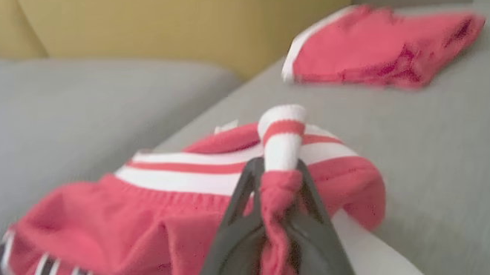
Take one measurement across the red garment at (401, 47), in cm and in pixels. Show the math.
Physical span ≈ 16.7 cm
Endpoints: (293, 41), (461, 51)
Apparent span = √((461 − 293)² + (51 − 41)²) = 168 px
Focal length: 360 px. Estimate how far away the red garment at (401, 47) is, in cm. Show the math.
Distance = focal length × physical span ÷ apparent span = 360 × 16.7 ÷ 168 = 35.8 cm
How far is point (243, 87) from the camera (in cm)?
45.8
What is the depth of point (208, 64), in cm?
69.4
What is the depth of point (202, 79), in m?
0.619
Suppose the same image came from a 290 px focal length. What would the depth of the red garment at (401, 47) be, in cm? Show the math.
Distance = focal length × physical span ÷ apparent span = 290 × 16.7 ÷ 168 = 28.8 cm
